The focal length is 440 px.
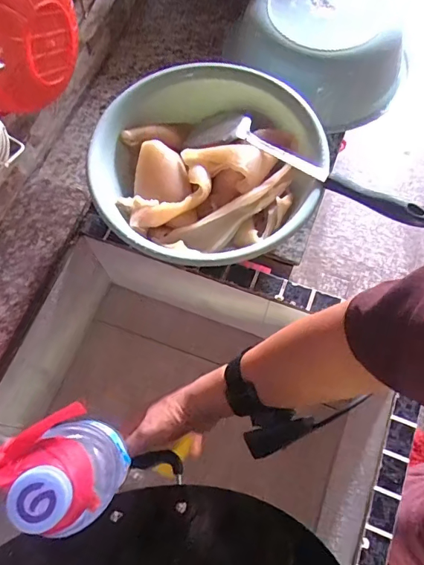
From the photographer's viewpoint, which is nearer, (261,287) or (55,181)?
(261,287)

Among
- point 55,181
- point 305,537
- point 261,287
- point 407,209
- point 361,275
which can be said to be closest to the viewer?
point 305,537

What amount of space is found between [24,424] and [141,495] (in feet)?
0.768

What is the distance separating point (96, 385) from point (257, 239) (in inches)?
15.90

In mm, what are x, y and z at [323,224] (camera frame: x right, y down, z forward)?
(371, -191, 1471)

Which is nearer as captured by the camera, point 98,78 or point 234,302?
point 234,302

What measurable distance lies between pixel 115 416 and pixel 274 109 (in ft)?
1.813

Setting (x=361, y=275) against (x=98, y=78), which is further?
(x=361, y=275)

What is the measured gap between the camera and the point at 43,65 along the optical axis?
49.5 cm

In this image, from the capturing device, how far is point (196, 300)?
0.730 metres

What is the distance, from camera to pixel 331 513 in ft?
2.054

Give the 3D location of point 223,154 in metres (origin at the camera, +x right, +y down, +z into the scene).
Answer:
(0.015, -0.166, 0.574)

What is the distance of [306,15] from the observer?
71.2cm

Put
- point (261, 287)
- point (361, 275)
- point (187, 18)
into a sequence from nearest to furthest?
point (261, 287) → point (187, 18) → point (361, 275)

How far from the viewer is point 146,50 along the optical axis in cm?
78.0

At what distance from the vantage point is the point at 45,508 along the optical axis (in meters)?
0.228

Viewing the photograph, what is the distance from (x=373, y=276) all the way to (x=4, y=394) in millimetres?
1133

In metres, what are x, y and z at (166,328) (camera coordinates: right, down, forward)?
(-0.081, 0.081, 0.787)

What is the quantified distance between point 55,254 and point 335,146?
47.7cm

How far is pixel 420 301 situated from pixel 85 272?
0.534 m

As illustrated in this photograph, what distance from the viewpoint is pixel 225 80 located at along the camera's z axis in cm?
63.8

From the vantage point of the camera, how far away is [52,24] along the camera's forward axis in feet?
1.597

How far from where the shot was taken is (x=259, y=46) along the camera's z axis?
0.725 meters
